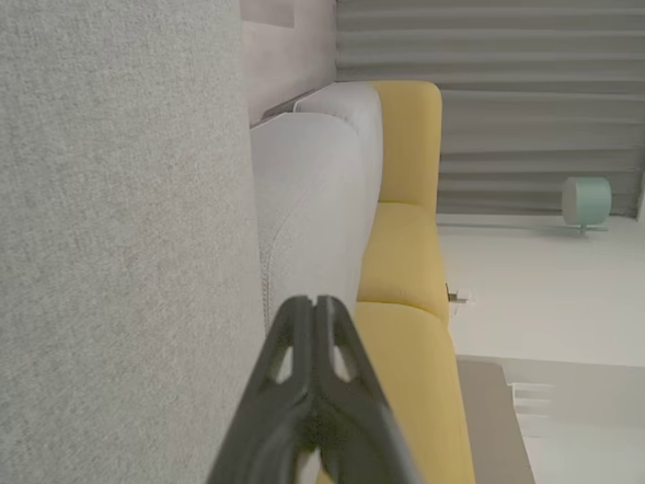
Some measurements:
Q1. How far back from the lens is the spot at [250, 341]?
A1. 14.9 in

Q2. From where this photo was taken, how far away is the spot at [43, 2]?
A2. 6.4 in

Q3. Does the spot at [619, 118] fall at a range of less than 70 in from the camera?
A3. no

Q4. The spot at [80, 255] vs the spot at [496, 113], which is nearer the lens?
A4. the spot at [80, 255]

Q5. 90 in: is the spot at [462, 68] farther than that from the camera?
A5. yes

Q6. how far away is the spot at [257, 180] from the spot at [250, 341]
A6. 18.1 in

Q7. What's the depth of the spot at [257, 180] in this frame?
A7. 31.8 in

